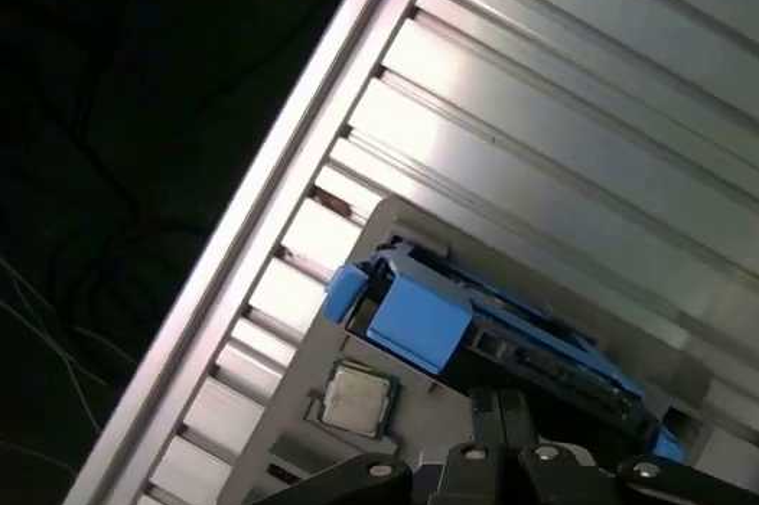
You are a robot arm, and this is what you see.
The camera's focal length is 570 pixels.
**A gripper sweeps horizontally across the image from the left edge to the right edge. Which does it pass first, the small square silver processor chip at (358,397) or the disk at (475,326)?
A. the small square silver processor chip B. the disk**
A. the small square silver processor chip

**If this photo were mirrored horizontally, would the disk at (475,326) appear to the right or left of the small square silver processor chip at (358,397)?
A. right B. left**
B. left

